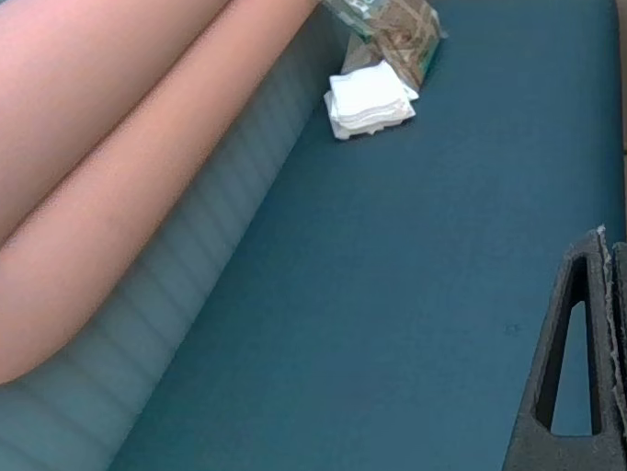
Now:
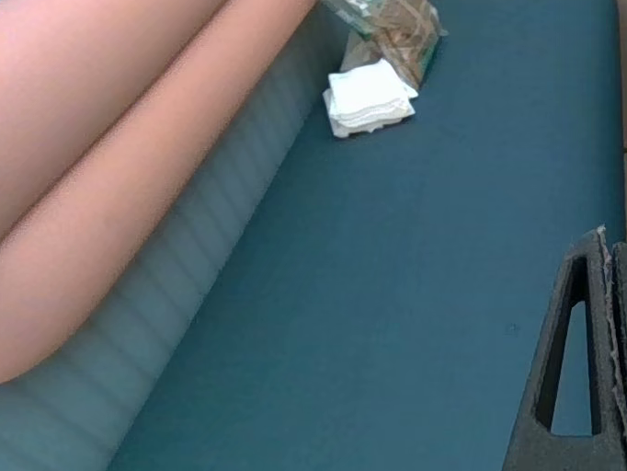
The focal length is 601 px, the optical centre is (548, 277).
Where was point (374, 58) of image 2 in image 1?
[375, 60]
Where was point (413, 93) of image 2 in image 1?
[413, 95]
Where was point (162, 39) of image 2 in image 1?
[164, 41]
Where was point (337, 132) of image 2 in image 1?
[338, 133]
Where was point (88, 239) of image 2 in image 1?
[91, 240]
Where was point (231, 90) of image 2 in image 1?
[233, 92]
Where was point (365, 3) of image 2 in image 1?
[366, 5]
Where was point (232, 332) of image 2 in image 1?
[233, 333]
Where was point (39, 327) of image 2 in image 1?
[43, 326]
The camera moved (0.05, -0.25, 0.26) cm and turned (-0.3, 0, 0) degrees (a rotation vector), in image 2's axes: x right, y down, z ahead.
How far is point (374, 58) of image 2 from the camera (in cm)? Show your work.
Same point in image 1: (375, 60)
Lens distortion: small
With the camera's turn undone = (375, 60) rotated by (0.3, 0, 0) degrees = (375, 56)
Shift in y = 56 - 58 = -2 px, too small to triangulate
Depth ≈ 109.3 cm
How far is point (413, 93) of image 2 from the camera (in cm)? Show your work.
Same point in image 1: (413, 95)
Lens distortion: small
With the camera's turn undone = (413, 95) rotated by (0.3, 0, 0) degrees = (413, 92)
Shift in y = 92 - 93 = -1 px, too small to triangulate
Depth ≈ 106.5 cm
